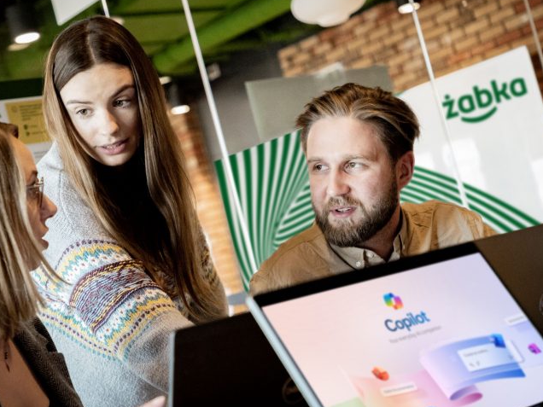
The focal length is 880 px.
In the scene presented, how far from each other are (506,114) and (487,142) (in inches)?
10.3

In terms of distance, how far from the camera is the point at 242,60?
4461 mm

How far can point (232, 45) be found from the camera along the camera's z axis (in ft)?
14.6

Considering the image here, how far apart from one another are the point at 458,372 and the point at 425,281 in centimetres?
14

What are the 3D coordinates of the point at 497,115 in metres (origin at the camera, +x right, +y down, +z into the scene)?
(1.54, -0.60, 6.11)

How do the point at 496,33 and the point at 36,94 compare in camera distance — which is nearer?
the point at 36,94

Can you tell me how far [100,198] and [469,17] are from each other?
4.91 meters

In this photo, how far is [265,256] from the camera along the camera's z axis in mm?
4366

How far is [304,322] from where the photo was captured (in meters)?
1.08

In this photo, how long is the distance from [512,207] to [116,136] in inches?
173

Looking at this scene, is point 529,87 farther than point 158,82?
Yes

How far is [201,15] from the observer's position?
4468 mm

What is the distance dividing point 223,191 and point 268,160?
10.9 inches

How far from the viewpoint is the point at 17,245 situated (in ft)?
4.91

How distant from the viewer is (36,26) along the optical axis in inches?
142

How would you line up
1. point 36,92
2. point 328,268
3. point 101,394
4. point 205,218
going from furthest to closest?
point 205,218 → point 36,92 → point 328,268 → point 101,394

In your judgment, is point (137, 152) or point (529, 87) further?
point (529, 87)

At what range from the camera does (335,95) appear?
251 centimetres

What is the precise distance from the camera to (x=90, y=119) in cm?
210

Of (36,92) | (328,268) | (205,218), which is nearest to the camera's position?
(328,268)

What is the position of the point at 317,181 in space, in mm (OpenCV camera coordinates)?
(126, -62, 2451)

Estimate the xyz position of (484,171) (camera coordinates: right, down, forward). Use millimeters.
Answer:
(1426, -218, 5990)

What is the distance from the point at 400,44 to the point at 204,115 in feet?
6.02
